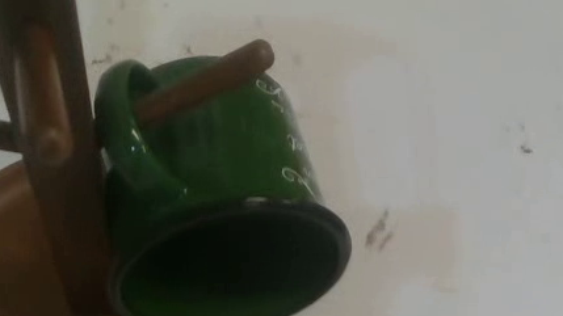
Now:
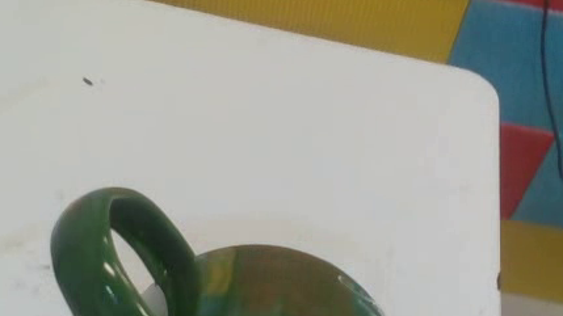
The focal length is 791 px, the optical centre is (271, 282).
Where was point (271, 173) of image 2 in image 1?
[463, 12]
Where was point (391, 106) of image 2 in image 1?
out of view
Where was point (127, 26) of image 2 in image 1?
out of view
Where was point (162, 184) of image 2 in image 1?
[357, 17]
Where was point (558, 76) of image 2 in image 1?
out of view
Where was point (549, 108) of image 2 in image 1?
out of view
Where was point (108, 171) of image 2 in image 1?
[306, 0]
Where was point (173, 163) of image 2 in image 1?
out of view
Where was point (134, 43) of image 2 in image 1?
out of view
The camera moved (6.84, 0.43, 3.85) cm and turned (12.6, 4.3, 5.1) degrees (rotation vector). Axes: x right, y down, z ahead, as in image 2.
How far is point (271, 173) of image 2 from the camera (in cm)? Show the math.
In image 1: (463, 12)
Lens distortion: small
With the camera's turn undone = (463, 12) rotated by (-12.6, -4.3, -5.1) degrees = (378, 185)
Shift in x = 378 − 271 = 107 px
Pixels from centre = 378 − 271 = 107 px
Depth = (focal length × move right − pixels from centre × move ahead) ÷ shift = (791 × 6.84 − 107 × 3.85) ÷ 107 = (5410.44 − 411.95) ÷ 107 = 4998.49 ÷ 107 = 46.7 cm
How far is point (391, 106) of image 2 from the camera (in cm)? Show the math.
In image 1: out of view, so can't triangulate
Depth ≈ 52.3 cm
